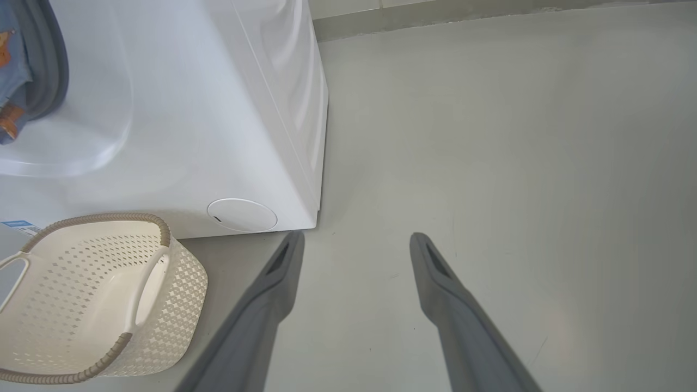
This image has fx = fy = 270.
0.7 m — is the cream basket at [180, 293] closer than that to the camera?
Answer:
Yes
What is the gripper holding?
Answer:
The gripper isn't holding anything.
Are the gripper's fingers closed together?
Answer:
No, they're apart.
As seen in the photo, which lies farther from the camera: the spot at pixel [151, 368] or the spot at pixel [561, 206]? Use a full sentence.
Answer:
When the spot at pixel [151, 368] and the spot at pixel [561, 206] are compared by camera distance, the farther is the spot at pixel [561, 206].
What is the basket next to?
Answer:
The basket is next to the white washing machine.
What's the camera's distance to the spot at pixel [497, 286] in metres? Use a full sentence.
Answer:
Measured from the camera, the spot at pixel [497, 286] is 0.366 m away.
